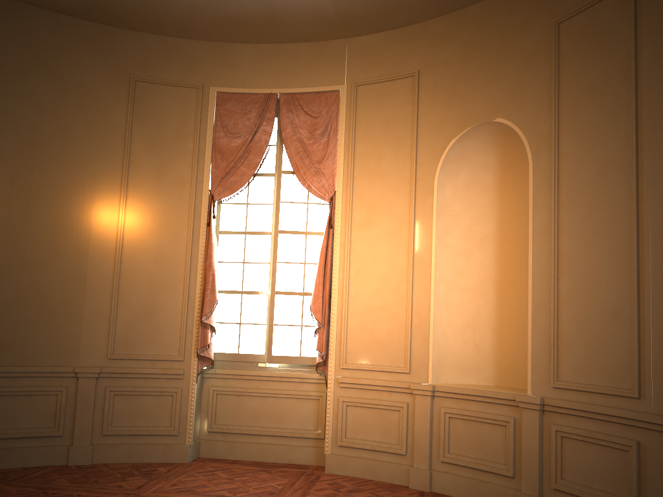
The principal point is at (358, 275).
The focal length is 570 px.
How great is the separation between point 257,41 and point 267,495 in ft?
14.4

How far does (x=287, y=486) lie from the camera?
483cm

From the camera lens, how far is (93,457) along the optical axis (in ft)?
17.5

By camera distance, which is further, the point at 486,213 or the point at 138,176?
the point at 138,176

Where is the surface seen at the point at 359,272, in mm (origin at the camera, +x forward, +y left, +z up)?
(5461, -9, 27)

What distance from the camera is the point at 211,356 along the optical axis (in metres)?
5.67

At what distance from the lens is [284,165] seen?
19.4 feet

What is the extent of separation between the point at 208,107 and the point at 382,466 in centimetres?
393

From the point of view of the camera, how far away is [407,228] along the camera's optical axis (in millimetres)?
5279

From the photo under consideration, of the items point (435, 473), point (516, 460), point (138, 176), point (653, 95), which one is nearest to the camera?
point (653, 95)

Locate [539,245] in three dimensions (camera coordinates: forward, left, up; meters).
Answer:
(4.40, -1.39, 0.23)

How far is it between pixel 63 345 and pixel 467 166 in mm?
4100

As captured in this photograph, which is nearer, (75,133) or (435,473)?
(435,473)

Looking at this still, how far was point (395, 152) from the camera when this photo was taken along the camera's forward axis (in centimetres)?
543

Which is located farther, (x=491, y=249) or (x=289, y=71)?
(x=289, y=71)

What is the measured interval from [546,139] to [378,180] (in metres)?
1.65

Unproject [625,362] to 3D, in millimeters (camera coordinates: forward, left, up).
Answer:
(3692, -1722, -564)

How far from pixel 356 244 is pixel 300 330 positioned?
105cm

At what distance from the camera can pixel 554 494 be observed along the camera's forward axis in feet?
13.4

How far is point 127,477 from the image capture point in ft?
16.1

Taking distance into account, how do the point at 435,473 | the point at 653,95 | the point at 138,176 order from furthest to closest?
the point at 138,176 → the point at 435,473 → the point at 653,95

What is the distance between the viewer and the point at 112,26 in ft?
18.8

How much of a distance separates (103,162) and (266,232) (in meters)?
1.70
